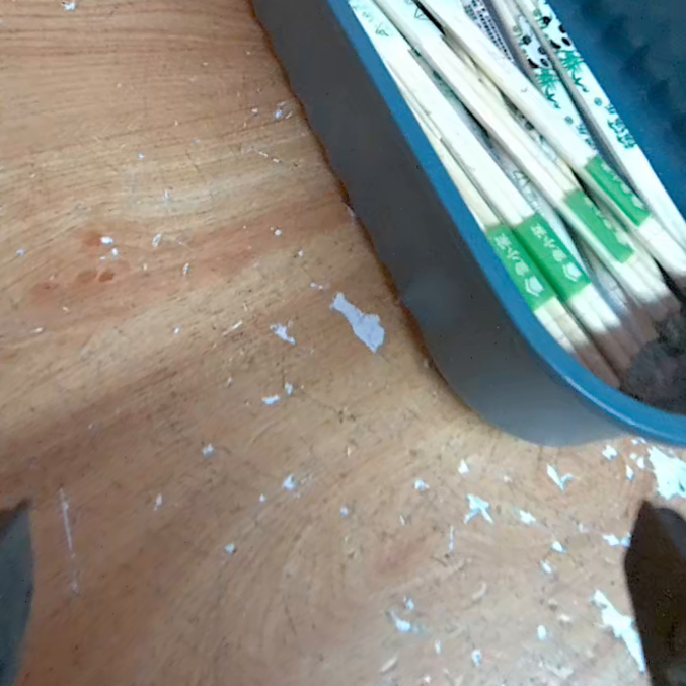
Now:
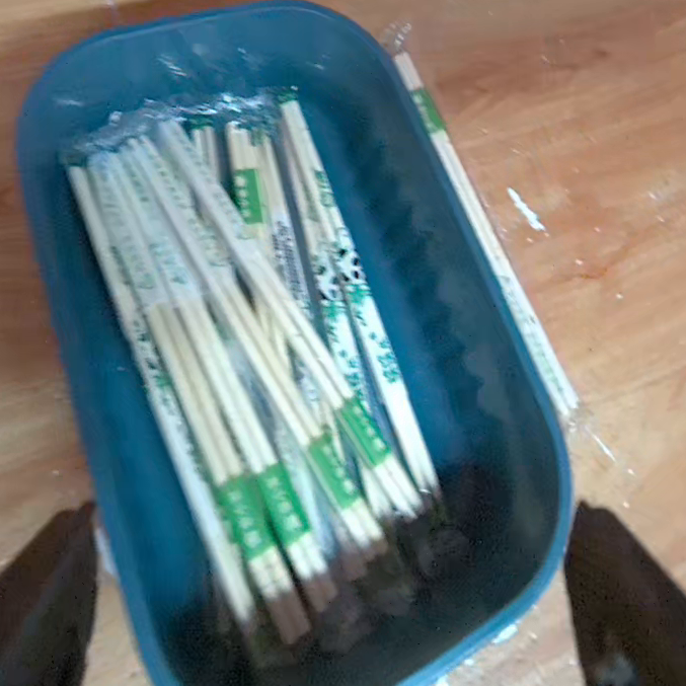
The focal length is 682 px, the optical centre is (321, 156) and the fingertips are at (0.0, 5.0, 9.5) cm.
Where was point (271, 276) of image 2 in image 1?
[482, 38]
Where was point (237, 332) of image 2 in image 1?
[460, 87]
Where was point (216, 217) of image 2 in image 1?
out of view
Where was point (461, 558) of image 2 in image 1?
out of view
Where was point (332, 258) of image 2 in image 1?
[535, 28]
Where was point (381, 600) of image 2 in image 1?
out of view
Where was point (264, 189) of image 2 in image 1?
out of view
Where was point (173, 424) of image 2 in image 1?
[440, 155]
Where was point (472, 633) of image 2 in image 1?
out of view
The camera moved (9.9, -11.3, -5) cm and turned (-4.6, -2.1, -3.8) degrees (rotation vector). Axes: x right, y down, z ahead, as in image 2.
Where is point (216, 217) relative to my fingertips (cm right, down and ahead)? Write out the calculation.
Same point in image 1: out of view, so can't triangulate
Depth ≈ 31.4 cm
Right of the camera ≈ -4.8 cm
Down from the camera ≈ 2.6 cm
From the fingertips = (right, down, depth) - fingertips = (-4.8, 2.6, 31.4) - (0.0, 5.0, 9.5) = (-4.8, -2.4, 21.9) cm
Between the fingers? no
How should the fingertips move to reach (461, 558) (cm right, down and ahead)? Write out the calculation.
Same point in image 1: out of view, so can't triangulate
Depth ≈ 28.6 cm
Right of the camera ≈ 5.9 cm
Down from the camera ≈ 15.8 cm
From the fingertips = (right, down, depth) - fingertips = (5.9, 15.8, 28.6) - (0.0, 5.0, 9.5) = (5.9, 10.8, 19.1) cm
Between the fingers? no
